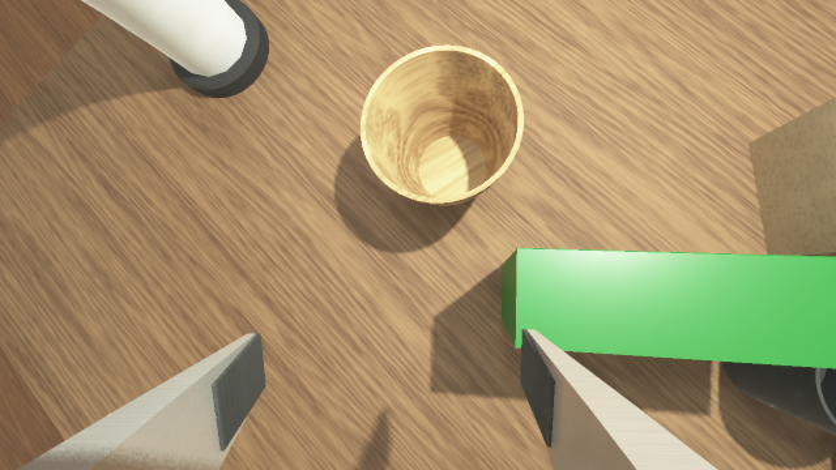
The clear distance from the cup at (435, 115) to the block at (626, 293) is 0.04 m.
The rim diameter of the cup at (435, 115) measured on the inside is 0.09 m.
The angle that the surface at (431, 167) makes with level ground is 0 deg.
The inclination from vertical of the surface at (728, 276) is 90 deg.
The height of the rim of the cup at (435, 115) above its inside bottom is 0.10 m.
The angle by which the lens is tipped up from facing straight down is 11 deg.
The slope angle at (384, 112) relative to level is 81 deg.
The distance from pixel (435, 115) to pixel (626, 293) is 0.19 m.
